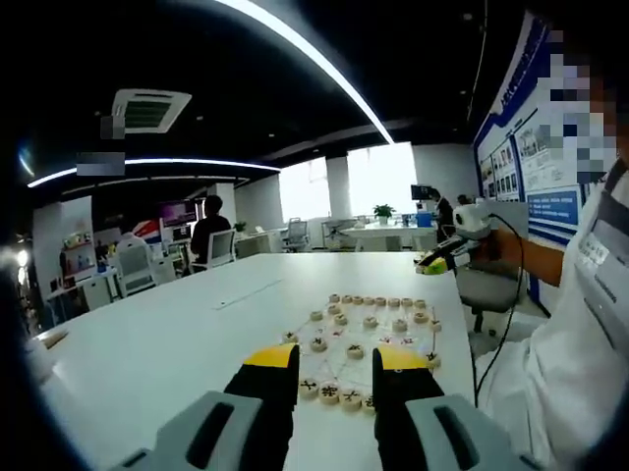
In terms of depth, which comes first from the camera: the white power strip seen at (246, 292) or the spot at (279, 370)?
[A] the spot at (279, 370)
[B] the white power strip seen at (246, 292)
[A] the spot at (279, 370)
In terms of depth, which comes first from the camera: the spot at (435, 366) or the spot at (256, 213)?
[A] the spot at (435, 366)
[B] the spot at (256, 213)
[A] the spot at (435, 366)
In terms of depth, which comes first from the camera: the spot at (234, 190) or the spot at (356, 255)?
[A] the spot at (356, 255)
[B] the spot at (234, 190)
[A] the spot at (356, 255)
